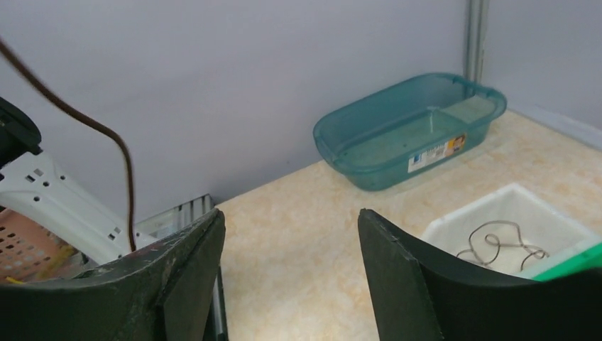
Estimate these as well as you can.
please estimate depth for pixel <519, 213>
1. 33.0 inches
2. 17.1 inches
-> 2. 17.1 inches
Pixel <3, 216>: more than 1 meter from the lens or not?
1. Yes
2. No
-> 2. No
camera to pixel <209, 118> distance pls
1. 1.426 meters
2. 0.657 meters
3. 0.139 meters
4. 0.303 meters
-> 2. 0.657 meters
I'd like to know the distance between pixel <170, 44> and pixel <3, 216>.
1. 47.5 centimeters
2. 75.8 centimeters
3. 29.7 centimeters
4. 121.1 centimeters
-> 1. 47.5 centimeters
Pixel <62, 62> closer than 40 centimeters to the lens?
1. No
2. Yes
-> 1. No
